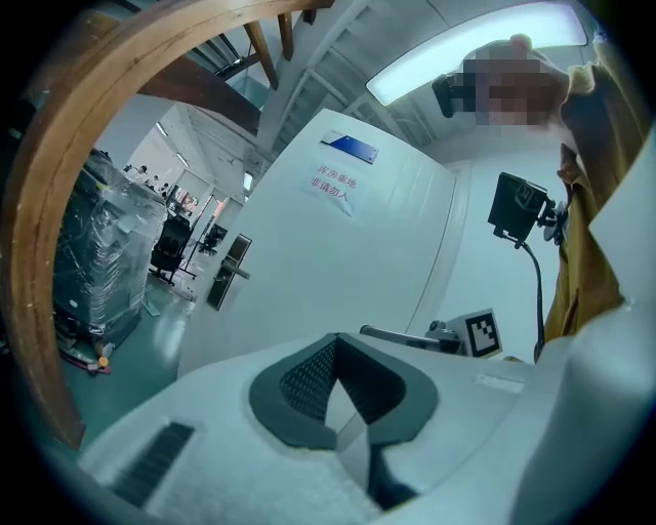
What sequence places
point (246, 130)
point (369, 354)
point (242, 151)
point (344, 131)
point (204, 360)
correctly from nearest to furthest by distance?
point (369, 354), point (204, 360), point (344, 131), point (246, 130), point (242, 151)

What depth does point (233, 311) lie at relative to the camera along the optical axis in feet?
1.88

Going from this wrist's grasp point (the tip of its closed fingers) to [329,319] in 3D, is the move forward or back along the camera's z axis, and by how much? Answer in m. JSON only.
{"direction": "forward", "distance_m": 0.485}

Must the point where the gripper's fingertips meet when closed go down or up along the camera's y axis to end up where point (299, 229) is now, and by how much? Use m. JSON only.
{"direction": "up", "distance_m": 0.188}

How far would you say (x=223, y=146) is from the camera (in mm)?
2252

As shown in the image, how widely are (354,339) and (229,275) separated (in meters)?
0.65

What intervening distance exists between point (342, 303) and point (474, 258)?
58.0 cm

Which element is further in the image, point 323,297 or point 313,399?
point 323,297

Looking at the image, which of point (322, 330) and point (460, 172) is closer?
point (322, 330)

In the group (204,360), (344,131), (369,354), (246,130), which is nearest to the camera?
(369,354)

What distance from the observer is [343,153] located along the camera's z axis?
0.66 metres

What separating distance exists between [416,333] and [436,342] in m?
0.51

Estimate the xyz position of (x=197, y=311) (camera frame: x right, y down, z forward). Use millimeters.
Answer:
(-597, 224, 558)

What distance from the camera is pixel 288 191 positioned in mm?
634

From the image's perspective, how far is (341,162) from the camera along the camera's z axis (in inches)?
25.92

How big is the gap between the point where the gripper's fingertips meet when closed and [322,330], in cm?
53.0

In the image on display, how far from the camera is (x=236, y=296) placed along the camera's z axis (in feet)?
1.91

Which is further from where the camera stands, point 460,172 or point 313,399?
point 460,172

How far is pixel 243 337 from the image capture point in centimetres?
56.5

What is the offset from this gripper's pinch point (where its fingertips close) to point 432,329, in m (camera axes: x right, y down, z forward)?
(0.156, 0.055, 0.100)

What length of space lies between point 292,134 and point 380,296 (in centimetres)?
225.4

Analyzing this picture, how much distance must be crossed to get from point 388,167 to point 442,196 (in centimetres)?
32.5

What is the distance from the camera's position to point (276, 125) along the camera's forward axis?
4.540ft

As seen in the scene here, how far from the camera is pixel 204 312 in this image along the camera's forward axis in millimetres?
560

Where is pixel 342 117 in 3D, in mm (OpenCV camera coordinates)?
(76, -821, 689)

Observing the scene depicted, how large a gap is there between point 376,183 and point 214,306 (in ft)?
2.99

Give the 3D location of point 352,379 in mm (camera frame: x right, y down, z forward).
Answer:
(15, 77, 86)
